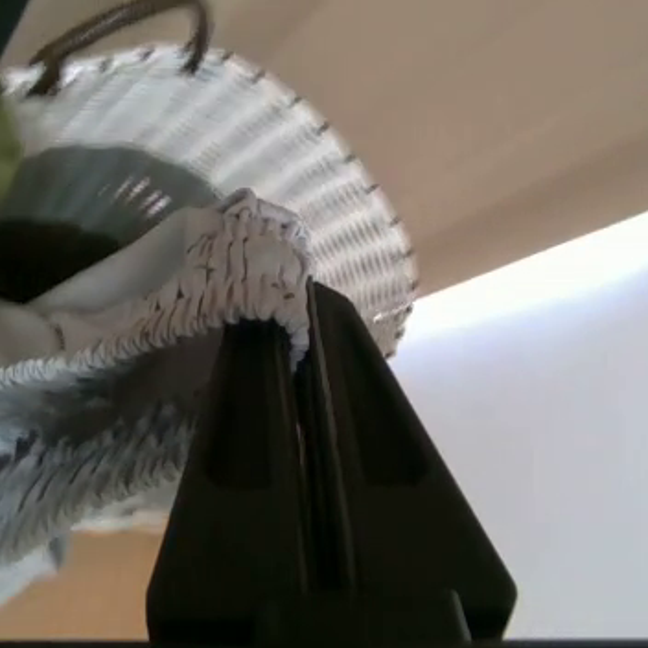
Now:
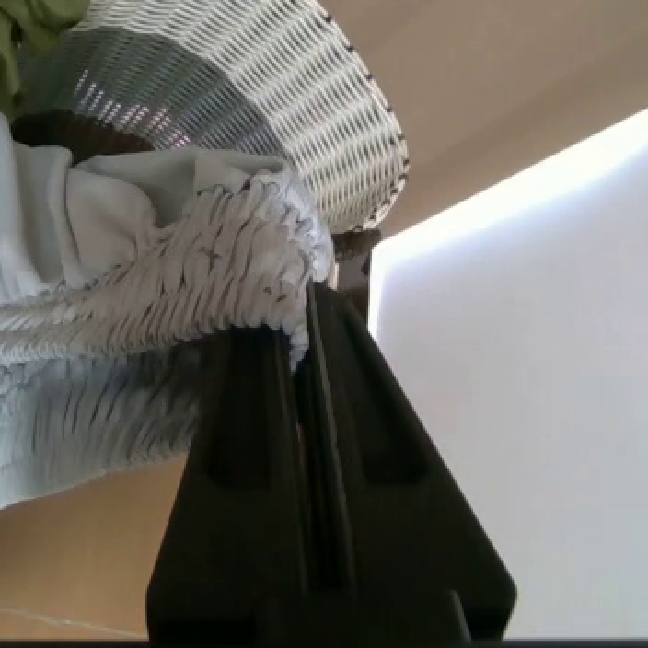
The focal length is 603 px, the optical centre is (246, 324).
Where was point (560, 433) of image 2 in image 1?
[581, 577]
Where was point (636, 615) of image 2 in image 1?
out of view
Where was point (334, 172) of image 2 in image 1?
hidden
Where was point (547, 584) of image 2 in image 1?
out of view
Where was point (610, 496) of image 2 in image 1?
out of view
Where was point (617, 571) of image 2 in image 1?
out of view
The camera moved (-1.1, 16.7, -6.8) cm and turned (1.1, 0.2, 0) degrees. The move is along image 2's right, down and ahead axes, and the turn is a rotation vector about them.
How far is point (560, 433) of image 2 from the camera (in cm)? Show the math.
In image 1: (581, 577)
Lens distortion: small
Corrected for the turn = (581, 577) rotated by (-1.1, -0.2, 0) degrees = (581, 590)
Disparity in y = 590 - 433 = 157 px
Pixels from centre = 590 - 324 = 266 px
Depth = (focal length * move down - pixels from centre * move ahead) / disparity = (603 * 16.7 - 266 * (-6.8)) / 157 = (10070.1 - (-1808.8)) / 157 = 11878.9 / 157 = 75.7 cm
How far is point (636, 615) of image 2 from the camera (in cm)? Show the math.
In image 1: out of view, so can't triangulate
Depth by eye ~ 61.5 cm
